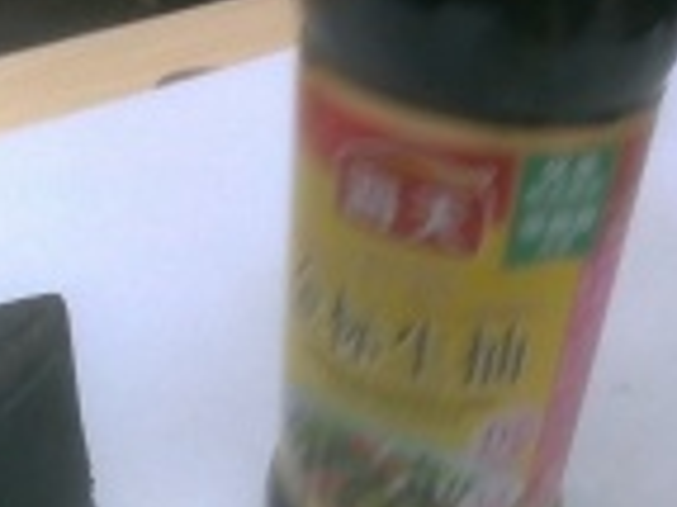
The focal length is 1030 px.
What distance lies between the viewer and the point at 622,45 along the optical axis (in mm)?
141

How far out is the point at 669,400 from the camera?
296 mm

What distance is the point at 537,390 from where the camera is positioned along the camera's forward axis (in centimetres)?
17.7

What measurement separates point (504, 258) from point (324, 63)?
4.0 cm

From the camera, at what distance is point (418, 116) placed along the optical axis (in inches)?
5.83

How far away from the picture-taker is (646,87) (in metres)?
0.151

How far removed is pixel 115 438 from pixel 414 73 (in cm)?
15.8

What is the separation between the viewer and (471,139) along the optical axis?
14.7 cm

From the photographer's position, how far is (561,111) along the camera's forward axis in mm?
144

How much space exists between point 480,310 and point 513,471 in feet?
0.133

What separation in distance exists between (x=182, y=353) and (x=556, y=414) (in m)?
0.141

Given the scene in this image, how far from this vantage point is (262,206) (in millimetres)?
369

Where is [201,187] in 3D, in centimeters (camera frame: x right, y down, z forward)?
(-4.8, -2.4, 37.6)

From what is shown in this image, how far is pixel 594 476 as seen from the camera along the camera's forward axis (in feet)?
0.878

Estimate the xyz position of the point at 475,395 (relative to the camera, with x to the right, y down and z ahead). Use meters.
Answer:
(0.024, 0.024, 0.173)

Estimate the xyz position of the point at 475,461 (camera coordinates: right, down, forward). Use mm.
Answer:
(25, 38, 182)

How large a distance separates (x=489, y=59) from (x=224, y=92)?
314 mm
